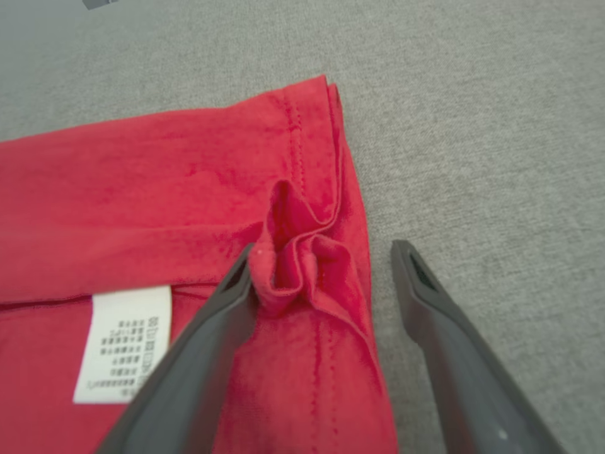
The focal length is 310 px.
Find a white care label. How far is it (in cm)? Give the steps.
Location: (125, 343)
Edges: (114, 403), (136, 289)
Apparent span = sqrt((136 - 114)^2 + (403 - 289)^2) = 116 px
Actual span ≈ 3.3 cm
Depth = focal length * actual span / apparent span = 310 * 3.3 / 116 = 8.8 cm
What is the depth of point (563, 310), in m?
0.085
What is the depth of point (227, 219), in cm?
11.1
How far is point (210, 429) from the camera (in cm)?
6.6
